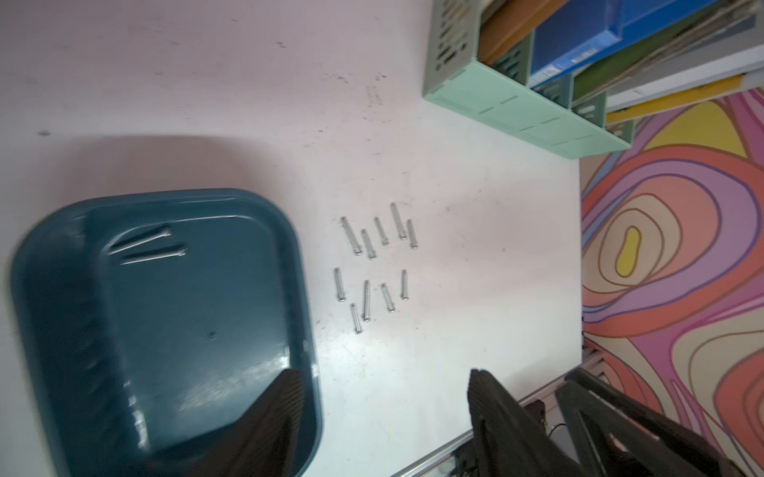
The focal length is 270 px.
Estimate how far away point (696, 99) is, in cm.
33.2
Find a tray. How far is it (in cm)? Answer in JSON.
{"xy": [157, 343], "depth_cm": 23.3}
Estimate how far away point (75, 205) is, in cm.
15.9
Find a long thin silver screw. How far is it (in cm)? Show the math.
Position in the image: (343, 219)
Endpoints: (341, 217), (359, 255)
Span in the image = sqrt((359 - 341)^2 + (255 - 217)^2) = 42 px
Actual span ≈ 4.6 cm
Depth = focal length * actual span / span in the image = 270 * 4.6 / 42 = 29.6 cm
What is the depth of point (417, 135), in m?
0.34
